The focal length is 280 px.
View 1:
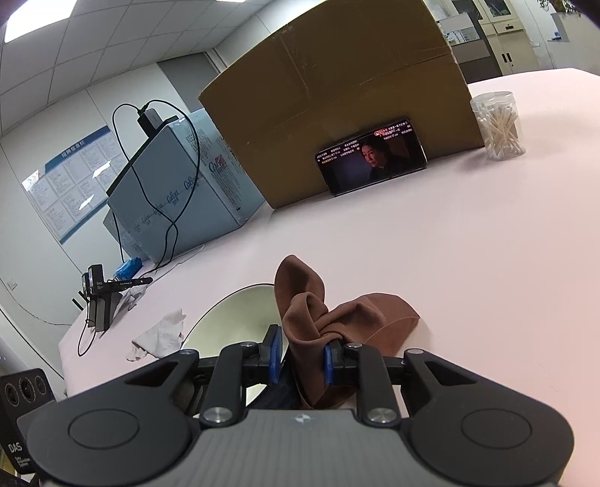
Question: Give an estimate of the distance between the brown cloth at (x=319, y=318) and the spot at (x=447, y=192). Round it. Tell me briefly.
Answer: I'd say 24cm.

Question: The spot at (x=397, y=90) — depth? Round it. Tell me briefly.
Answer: It's about 31cm away.

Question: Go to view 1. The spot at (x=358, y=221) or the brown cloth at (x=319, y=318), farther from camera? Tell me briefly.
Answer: The farther one is the spot at (x=358, y=221).

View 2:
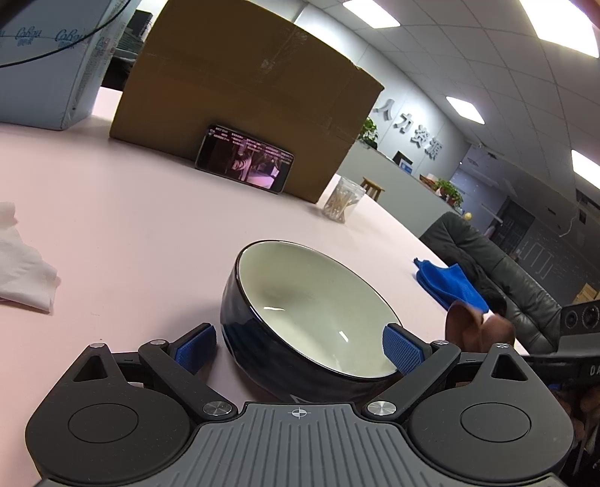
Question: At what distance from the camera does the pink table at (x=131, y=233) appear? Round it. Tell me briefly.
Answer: Somewhere near 20cm.

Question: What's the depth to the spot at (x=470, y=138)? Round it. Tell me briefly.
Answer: 488cm from the camera.

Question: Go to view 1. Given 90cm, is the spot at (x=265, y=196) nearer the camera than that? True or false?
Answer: true

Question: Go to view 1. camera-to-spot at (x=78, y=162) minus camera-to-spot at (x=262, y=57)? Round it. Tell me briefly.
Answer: Something like 171cm.

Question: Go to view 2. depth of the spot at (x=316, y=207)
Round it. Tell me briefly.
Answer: It's about 55cm away.

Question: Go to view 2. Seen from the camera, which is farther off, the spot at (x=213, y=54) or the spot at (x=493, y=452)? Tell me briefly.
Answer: It's the spot at (x=213, y=54).

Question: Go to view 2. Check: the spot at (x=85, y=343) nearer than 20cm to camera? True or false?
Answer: true

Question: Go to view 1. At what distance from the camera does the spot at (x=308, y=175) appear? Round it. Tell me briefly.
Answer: 47cm or so.

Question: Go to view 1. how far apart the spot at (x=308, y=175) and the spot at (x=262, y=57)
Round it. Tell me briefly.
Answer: Straight line: 22cm.

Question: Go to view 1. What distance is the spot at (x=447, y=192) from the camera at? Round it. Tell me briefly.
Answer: About 28cm from the camera.

